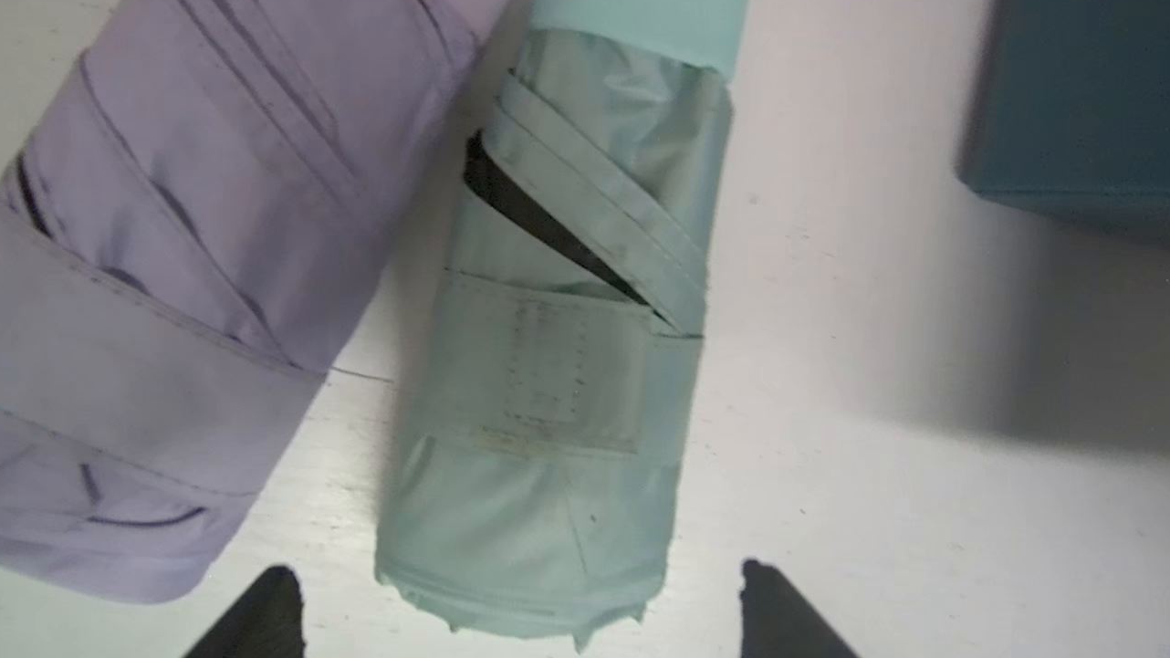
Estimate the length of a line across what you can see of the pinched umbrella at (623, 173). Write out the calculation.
True size ≈ 6.1 cm
Edge pixels: (468, 149), (716, 188)
Size in pixels = √((716 - 468)² + (188 - 149)²) = 251 px
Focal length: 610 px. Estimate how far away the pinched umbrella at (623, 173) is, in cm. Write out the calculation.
Depth = focal length · true size / size in pixels = 610 · 6.1 / 251 = 14.8 cm
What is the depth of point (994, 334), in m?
0.218
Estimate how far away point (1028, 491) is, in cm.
23.0
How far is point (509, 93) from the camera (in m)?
0.148
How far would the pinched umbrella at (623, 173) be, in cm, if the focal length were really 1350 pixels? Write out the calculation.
Depth = focal length · true size / size in pixels = 1350 · 6.1 / 251 = 32.8 cm
